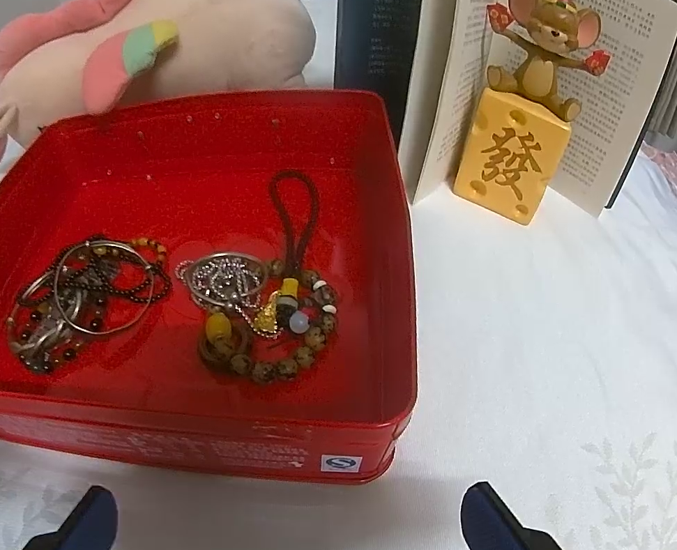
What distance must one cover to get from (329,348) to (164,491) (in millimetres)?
108

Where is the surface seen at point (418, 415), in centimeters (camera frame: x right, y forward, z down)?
(3.9, 19.4, 6.5)

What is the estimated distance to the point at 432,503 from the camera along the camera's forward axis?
0.165 m

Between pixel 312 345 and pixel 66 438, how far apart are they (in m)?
0.124

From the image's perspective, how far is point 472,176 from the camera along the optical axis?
0.301 meters

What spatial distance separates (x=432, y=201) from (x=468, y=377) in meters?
0.143

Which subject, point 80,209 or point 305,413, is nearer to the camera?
point 305,413

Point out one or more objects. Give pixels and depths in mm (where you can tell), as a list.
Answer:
- pink unicorn plush [149, 57]: 254 mm
- open book [615, 20]
- metal watch band [69, 315]
- chain [225, 277]
- yellow block [519, 140]: 267 mm
- red tin box [162, 433]: 132 mm

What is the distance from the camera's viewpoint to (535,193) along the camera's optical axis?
28.5cm

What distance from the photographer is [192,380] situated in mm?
201

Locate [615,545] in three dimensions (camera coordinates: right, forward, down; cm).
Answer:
(14.5, 14.8, 12.1)

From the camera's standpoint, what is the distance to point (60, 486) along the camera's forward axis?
15.6 centimetres

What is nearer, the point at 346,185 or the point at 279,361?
the point at 279,361

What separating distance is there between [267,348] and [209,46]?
0.232 m

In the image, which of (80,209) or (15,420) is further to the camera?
(80,209)

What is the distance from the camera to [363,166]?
296 millimetres

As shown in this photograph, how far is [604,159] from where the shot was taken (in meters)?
0.290

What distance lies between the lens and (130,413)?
12.3cm
